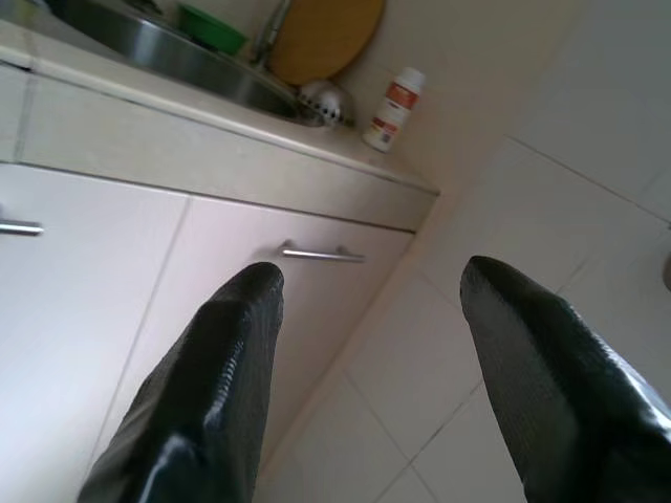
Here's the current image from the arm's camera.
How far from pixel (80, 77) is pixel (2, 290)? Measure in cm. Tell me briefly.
approx 20.5 centimeters
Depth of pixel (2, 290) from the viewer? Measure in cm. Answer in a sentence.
It's 37.2 centimeters away.
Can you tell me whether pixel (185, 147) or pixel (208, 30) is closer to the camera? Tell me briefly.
Looks like pixel (185, 147).
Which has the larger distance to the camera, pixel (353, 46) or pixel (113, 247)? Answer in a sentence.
Pixel (353, 46) is farther.
